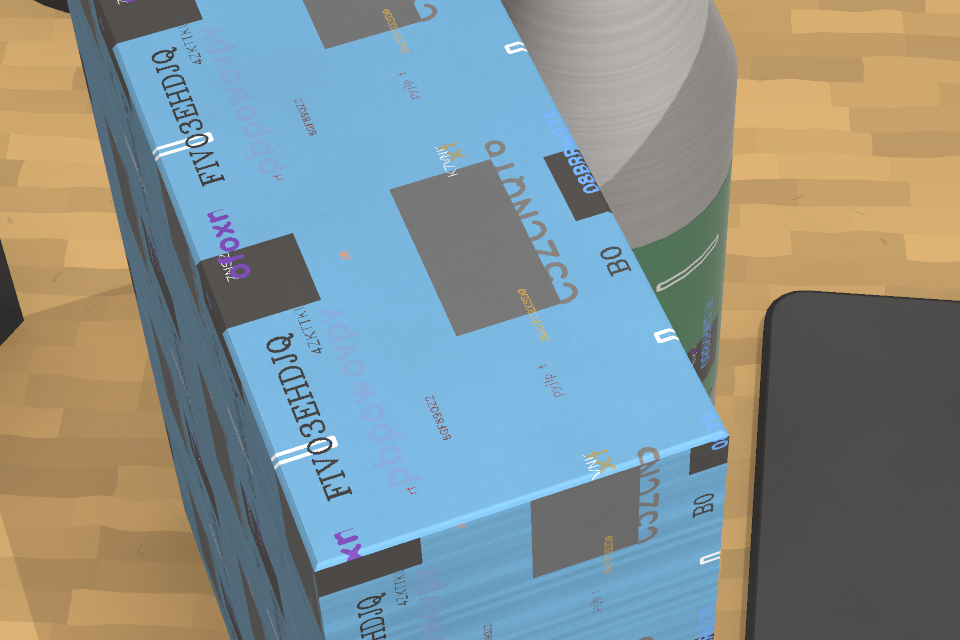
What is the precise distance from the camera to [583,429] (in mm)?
361

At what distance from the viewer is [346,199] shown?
0.388 m

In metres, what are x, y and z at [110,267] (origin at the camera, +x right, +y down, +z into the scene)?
(-0.097, -0.014, 0.663)

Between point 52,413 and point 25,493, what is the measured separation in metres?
0.024

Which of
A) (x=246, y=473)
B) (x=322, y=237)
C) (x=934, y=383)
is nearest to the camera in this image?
(x=322, y=237)

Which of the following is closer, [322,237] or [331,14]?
[322,237]

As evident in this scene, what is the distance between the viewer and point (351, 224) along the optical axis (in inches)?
15.16

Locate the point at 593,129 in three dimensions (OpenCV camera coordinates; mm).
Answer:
(22, -37, 489)

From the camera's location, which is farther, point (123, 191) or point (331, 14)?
point (123, 191)

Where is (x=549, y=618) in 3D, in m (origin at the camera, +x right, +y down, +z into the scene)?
(0.010, 0.045, 0.382)

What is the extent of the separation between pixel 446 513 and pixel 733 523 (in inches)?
10.43

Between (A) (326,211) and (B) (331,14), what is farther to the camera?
(B) (331,14)

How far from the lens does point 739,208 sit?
668mm

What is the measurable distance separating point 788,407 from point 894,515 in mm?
39

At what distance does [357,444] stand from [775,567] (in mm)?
250

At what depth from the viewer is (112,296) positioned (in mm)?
657

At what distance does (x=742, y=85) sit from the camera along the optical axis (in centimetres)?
69.5

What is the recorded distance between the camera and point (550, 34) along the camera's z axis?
479 mm

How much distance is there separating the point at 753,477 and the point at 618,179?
0.471 feet

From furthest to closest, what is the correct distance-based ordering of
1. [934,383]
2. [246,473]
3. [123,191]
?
[934,383], [123,191], [246,473]

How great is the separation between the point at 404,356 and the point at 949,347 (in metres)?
0.288

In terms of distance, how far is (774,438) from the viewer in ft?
2.012

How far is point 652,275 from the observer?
523 millimetres
